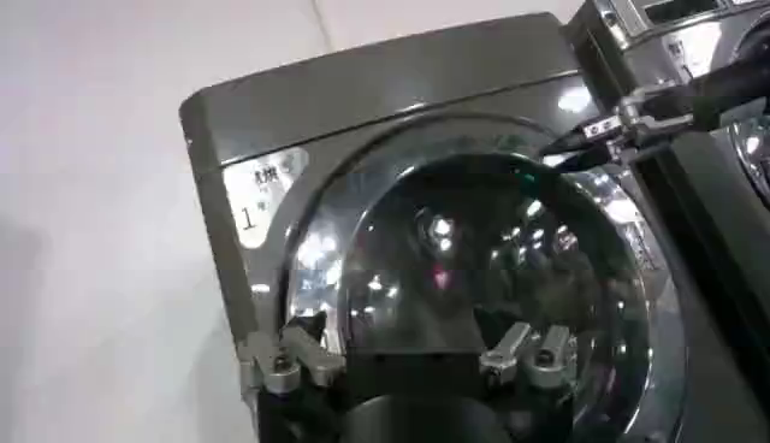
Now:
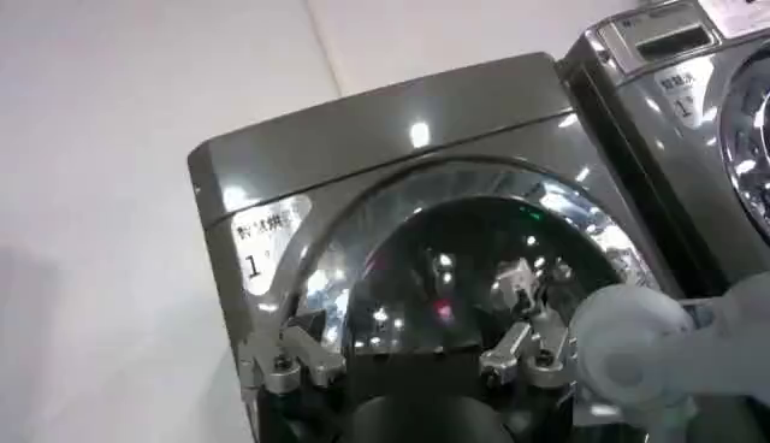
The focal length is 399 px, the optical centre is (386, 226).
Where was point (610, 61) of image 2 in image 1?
[616, 25]
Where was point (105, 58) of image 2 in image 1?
[95, 21]
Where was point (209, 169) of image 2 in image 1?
[203, 120]
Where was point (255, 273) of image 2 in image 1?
[250, 226]
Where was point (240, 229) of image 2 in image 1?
[234, 180]
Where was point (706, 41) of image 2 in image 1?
[714, 6]
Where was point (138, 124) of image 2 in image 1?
[130, 91]
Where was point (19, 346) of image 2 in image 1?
[7, 311]
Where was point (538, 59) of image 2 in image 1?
[543, 20]
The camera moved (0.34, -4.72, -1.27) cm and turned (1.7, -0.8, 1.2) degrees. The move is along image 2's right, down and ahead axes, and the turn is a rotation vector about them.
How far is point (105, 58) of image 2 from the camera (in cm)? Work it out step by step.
Match in image 1: (95, 21)
Lens distortion: small
Corrected for the turn = (95, 21) rotated by (-1.7, 0.8, -1.2) degrees = (104, 44)
Disparity in y = 44 - 58 = -14 px
Pixels from centre = 44 - 226 = -182 px
Depth = (focal length * move down - pixels from centre * move ahead) / disparity = (399 * (-4.72) - (-182) * (-1.27)) / (-14) = (-1883.28 - 231.14) / (-14) = -2114.42 / (-14) = 151.0 cm
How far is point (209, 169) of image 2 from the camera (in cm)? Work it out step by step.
Match in image 1: (203, 120)
Lens distortion: small
Corrected for the turn = (203, 120) rotated by (-1.7, 0.8, -1.2) degrees = (209, 137)
Disparity in y = 137 - 169 = -32 px
Pixels from centre = 137 - 226 = -89 px
Depth = (focal length * move down - pixels from centre * move ahead) / disparity = (399 * (-4.72) - (-89) * (-1.27)) / (-32) = (-1883.28 - 113.03) / (-32) = -1996.31 / (-32) = 62.4 cm
